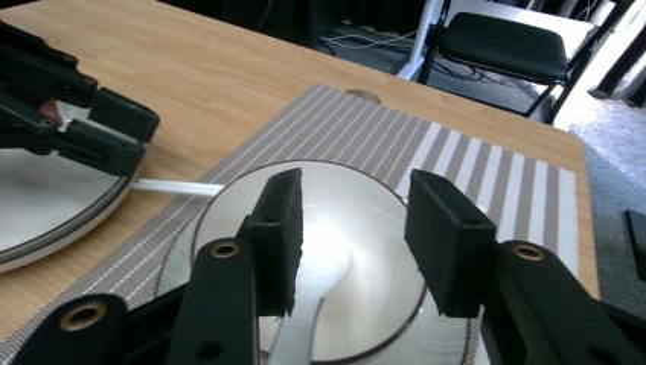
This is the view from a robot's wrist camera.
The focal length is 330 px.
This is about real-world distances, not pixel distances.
distance from the spot at column 569, row 63 to the spot at column 172, row 60 is roughly 1083 millimetres
The camera's distance to the spot at column 335, row 66 comes out to 456 millimetres.
As far as I can tell, the spot at column 456, row 333 is 153 millimetres from the camera.
In this image, the depth of the spot at column 84, row 236 is roughly 237 millimetres.
Going straight from the spot at column 84, row 236 to the spot at column 456, row 333 covers 250 millimetres.
In this image, the depth of the spot at column 34, row 29 is roughly 459 millimetres.
In camera coordinates, the spot at column 424, row 75 has a depth of 1107 millimetres.
